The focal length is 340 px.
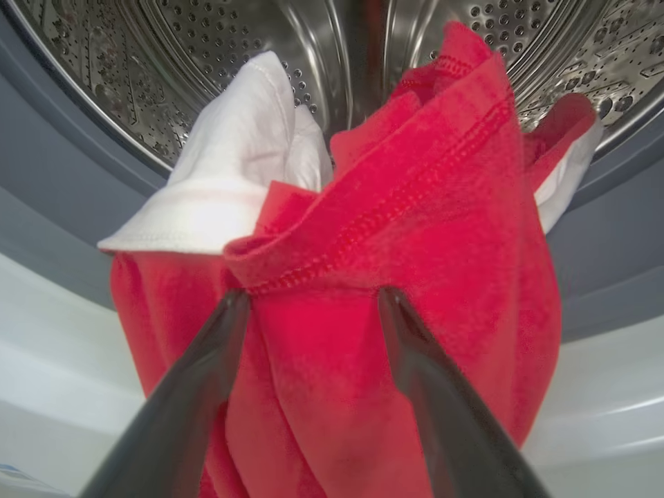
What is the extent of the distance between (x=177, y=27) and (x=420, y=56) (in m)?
0.287

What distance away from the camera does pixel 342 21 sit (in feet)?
1.244

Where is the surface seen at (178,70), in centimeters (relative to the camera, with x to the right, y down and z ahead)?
(-19.0, -22.1, 41.4)

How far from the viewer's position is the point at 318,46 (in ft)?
1.298

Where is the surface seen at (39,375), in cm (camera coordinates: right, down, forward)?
(-13.7, 5.9, 14.4)

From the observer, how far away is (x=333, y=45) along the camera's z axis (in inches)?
15.50

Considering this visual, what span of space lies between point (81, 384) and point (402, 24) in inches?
16.98

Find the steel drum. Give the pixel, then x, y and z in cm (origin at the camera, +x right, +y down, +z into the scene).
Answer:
[161,41], at (-20.3, -24.7, 39.5)

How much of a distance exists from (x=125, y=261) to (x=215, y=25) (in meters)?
0.387

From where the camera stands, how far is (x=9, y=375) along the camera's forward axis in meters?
0.138

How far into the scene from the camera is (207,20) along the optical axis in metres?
0.387

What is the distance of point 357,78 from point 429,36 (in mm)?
87

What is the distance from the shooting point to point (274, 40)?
0.394 m

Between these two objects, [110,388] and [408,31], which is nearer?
[110,388]

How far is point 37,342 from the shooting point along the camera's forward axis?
0.143 metres

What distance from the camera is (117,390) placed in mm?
155
